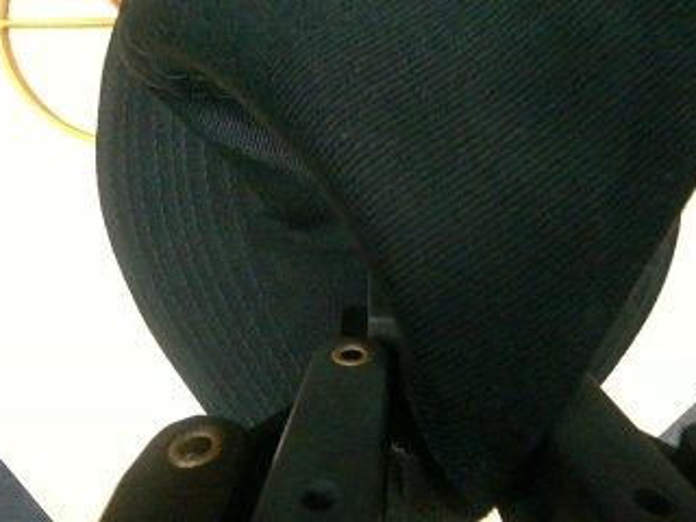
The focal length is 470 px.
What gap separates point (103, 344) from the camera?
297mm

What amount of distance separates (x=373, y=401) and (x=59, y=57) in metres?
0.331

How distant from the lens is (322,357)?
0.080 metres

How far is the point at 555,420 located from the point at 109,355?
294 mm

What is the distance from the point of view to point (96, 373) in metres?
0.297

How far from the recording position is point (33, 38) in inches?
11.84

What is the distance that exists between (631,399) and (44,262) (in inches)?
15.06

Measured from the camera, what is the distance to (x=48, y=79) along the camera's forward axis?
0.988 feet

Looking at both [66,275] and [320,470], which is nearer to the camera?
[320,470]

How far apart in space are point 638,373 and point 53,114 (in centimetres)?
40.8

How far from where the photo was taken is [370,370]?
0.250ft

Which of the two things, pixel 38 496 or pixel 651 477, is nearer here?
pixel 651 477

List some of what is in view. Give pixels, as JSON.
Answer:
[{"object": "dark fabric", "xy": [475, 164]}]

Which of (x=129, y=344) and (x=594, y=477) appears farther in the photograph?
(x=129, y=344)

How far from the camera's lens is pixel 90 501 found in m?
0.294

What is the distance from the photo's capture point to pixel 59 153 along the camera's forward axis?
301 mm

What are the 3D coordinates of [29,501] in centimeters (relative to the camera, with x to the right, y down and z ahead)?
(-22.4, 17.0, 34.2)

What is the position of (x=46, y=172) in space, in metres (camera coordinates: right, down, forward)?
(-0.187, -0.055, 0.300)
